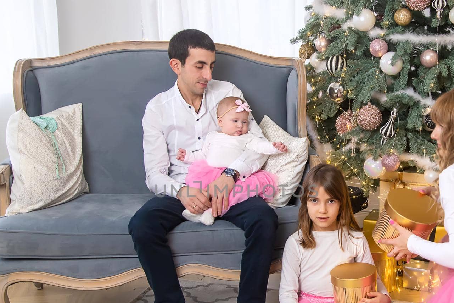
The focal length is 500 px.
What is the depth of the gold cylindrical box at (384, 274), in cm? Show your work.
Edge pixels: (381, 251), (393, 290)
True size ≈ 20.5 cm
Apparent size = √((393 − 381)² + (290 − 251)²) = 41 px
Distance = focal length × true size ÷ apparent size = 500 × 20.5 ÷ 41 = 250.0 cm
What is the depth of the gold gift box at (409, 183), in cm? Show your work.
Edge pixels: (379, 211), (430, 183)
True size ≈ 32.6 cm
Apparent size = √((430 − 379)² + (211 − 183)²) = 58 px
Distance = focal length × true size ÷ apparent size = 500 × 32.6 ÷ 58 = 281.0 cm
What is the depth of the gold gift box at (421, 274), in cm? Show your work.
Edge pixels: (402, 277), (439, 277)
True size ≈ 18.8 cm
Apparent size = 439 − 402 = 37 px
Distance = focal length × true size ÷ apparent size = 500 × 18.8 ÷ 37 = 254.1 cm
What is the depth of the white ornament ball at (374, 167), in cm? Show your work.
Edge pixels: (371, 156), (372, 178)
True size ≈ 11.7 cm
Apparent size = √((372 − 371)² + (178 − 156)²) = 22 px
Distance = focal length × true size ÷ apparent size = 500 × 11.7 ÷ 22 = 265.9 cm
